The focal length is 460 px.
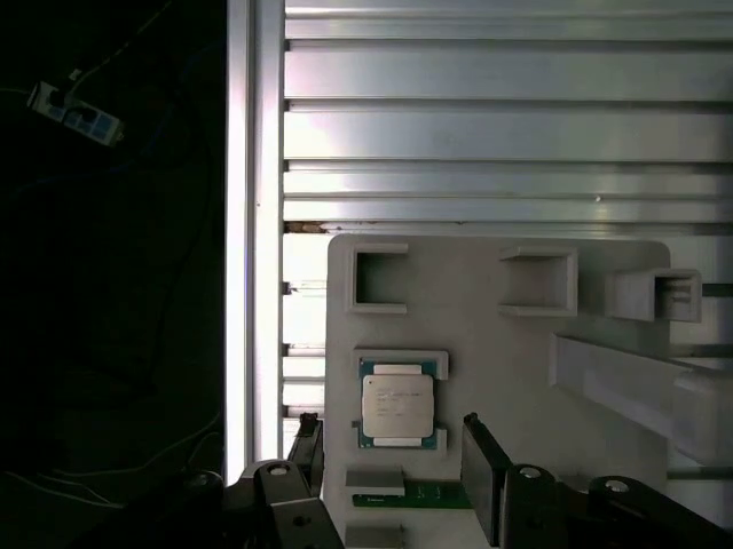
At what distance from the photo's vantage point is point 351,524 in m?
0.284

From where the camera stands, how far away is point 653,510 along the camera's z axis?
0.096 meters

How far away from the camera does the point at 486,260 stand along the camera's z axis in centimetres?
28.7

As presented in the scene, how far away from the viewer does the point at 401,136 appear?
0.294 metres

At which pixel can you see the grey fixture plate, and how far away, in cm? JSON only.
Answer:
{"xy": [458, 343], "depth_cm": 28.6}

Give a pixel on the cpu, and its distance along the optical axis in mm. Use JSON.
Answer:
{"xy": [397, 408], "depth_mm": 272}

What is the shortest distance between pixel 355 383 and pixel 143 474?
108.9 cm

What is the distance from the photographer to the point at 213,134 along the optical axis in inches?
44.13

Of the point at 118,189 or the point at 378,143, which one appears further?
the point at 118,189

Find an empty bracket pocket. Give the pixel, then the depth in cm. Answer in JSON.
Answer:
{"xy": [378, 278], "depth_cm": 28.9}

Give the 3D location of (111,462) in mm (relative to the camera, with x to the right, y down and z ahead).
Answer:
(-635, 452, 1129)

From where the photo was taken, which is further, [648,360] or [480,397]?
[480,397]

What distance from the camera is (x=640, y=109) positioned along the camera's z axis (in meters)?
0.291

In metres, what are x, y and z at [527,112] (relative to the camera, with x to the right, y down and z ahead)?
(0.106, -0.111, 0.292)

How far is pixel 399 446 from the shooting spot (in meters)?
0.276

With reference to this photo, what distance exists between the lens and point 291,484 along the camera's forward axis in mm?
100

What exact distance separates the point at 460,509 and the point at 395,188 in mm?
199

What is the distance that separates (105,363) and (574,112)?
1.182 m

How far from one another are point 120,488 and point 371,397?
1.149 m

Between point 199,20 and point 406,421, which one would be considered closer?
point 406,421
